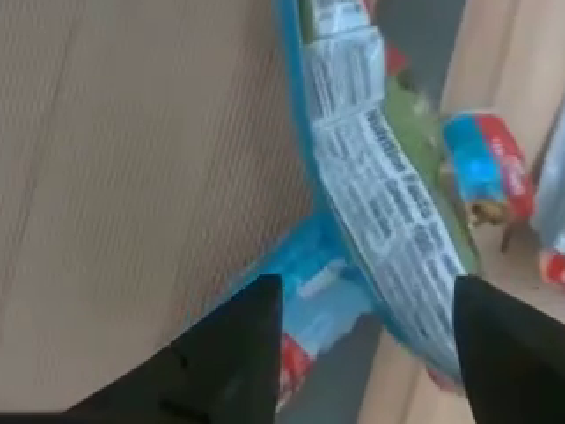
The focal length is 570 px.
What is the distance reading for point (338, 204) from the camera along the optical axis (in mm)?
128

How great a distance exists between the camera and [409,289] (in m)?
0.126

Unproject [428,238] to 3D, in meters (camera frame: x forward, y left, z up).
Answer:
(0.125, -0.032, -0.006)

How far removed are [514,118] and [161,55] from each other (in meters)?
0.108

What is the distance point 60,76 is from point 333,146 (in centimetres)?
8.4

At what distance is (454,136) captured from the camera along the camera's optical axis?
6.14 inches

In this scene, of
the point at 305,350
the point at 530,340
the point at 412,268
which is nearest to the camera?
the point at 530,340

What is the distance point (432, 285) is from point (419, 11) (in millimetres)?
88

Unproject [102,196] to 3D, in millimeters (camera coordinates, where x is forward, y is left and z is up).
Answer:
(166, 51, 5)

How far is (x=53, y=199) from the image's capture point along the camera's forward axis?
16.5 centimetres

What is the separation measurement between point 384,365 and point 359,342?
1.1cm

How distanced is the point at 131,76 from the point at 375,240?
8.6 centimetres

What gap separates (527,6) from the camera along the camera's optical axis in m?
0.170

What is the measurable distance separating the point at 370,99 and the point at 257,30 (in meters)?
0.050

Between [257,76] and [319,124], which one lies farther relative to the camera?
[257,76]

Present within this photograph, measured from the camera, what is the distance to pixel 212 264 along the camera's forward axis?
0.170 m

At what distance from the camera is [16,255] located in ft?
0.545

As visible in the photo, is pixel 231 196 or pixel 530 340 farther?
pixel 231 196

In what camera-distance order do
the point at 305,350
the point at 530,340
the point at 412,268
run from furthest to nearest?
the point at 305,350
the point at 412,268
the point at 530,340

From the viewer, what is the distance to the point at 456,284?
105mm

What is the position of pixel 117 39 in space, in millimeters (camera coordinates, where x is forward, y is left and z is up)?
(163, 46, 49)

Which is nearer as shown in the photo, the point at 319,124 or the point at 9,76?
the point at 319,124

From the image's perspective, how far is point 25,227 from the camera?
166 millimetres
